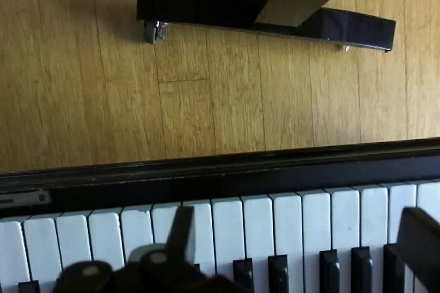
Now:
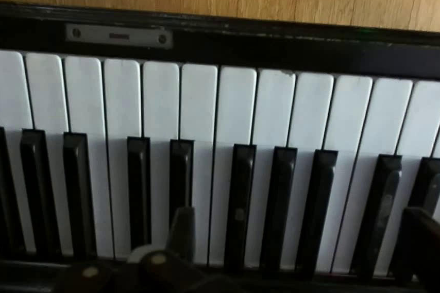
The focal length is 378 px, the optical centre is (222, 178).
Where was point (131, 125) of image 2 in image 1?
[20, 272]
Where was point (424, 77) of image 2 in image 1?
[255, 193]
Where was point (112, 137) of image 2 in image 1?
[4, 286]
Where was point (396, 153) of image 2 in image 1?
[246, 256]
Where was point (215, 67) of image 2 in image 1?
[83, 215]
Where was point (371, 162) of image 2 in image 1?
[228, 268]
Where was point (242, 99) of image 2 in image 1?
[110, 235]
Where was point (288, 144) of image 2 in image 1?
hidden
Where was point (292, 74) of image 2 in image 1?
[146, 211]
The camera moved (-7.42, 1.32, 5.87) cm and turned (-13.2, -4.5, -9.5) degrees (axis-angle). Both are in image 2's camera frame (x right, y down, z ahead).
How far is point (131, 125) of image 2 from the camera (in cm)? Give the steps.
Same point in image 1: (20, 272)
Lens distortion: small
With the camera's turn undone = (20, 272) rotated by (13.2, 4.5, 9.5) degrees = (55, 152)
Parallax in x = 55 - 131 = -76 px
Pixels from centre = 55 - 222 = -167 px
Depth = (focal length * move right - pixels from centre * move ahead) / parallax = (378 * (-7.42) - (-167) * 5.87) / (-76) = (-2804.76 - (-980.29)) / (-76) = -1824.47 / (-76) = 24.0 cm
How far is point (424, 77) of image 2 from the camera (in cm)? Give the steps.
Same point in image 1: (255, 193)
Lens distortion: small
With the camera's turn undone = (255, 193) rotated by (13.2, 4.5, 9.5) degrees = (290, 113)
Parallax in x = 290 - 424 = -134 px
Pixels from centre = 290 - 222 = 68 px
Depth = (focal length * move right - pixels from centre * move ahead) / parallax = (378 * (-7.42) - 68 * 5.87) / (-134) = (-2804.76 - 399.16) / (-134) = -3203.92 / (-134) = 23.9 cm
